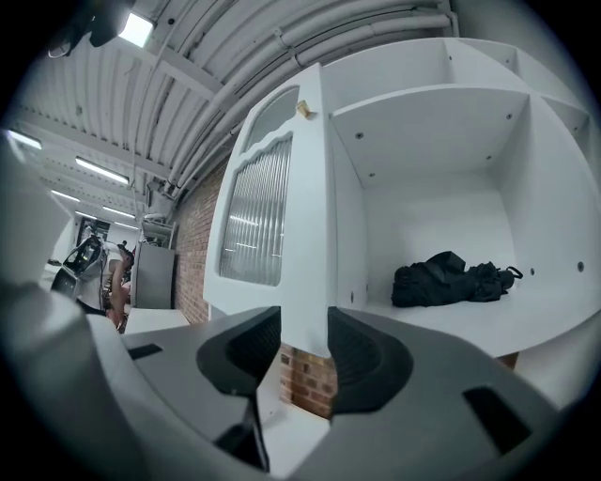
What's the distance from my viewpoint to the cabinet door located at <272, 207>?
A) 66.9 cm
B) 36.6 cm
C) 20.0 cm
C)
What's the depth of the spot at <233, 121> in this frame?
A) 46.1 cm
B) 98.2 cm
B)
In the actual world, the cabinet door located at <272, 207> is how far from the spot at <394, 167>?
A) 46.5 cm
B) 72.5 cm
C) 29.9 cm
C)
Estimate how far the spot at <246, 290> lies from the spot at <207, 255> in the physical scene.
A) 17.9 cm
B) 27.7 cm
A)
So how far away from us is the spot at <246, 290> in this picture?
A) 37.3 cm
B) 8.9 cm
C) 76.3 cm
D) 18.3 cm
D)
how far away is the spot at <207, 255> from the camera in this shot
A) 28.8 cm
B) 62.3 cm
A)
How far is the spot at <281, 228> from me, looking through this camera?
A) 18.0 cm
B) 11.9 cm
A)
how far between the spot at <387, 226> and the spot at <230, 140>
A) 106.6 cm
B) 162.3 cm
B)
